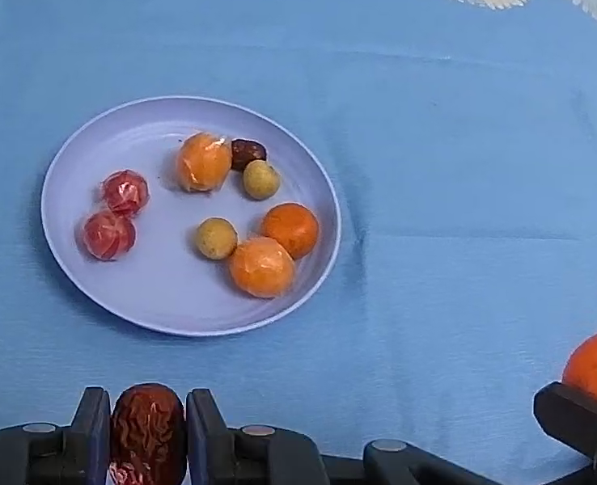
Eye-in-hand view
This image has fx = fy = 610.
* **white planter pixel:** No white planter visible
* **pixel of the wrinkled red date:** (146,449)
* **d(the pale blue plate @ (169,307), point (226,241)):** 5.5 cm
